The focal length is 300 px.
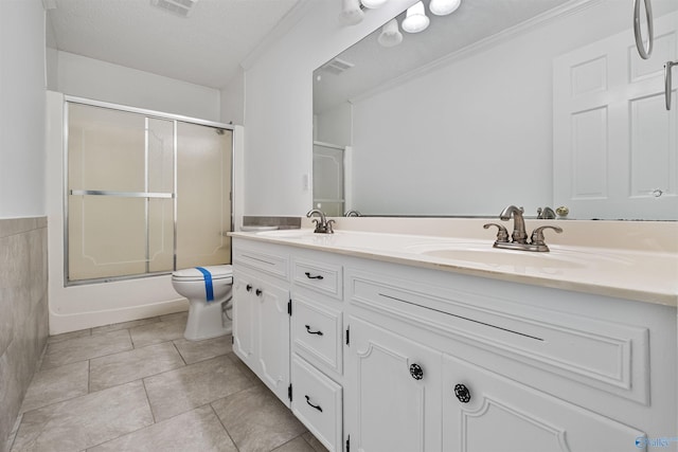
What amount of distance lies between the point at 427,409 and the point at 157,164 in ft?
9.29

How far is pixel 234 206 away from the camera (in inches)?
120

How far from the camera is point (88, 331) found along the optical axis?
87.5 inches

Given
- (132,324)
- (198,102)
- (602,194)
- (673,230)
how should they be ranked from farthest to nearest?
(198,102)
(132,324)
(602,194)
(673,230)

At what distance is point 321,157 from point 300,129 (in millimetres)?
354

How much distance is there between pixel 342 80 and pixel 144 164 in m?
1.90

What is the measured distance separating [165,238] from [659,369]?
303cm

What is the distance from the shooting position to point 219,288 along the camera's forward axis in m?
2.09

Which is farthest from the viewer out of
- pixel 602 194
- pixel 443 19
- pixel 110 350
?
pixel 110 350

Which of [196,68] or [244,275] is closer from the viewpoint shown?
[244,275]

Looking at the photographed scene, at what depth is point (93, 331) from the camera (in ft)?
7.30

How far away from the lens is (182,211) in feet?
9.13

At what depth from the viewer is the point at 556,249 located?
2.99 ft

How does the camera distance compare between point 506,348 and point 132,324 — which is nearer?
point 506,348

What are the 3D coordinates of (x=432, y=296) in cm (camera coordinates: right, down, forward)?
(21, 16, 68)

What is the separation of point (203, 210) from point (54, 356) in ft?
4.91

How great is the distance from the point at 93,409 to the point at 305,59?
232cm

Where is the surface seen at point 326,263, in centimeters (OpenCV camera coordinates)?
(-4, 12, 99)

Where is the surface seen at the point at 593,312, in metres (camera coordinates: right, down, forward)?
(0.39, 0.13, 0.46)

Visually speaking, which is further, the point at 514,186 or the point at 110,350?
the point at 110,350

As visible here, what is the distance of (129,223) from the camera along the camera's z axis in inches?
99.7

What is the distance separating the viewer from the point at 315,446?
113 centimetres

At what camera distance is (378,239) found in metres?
1.34
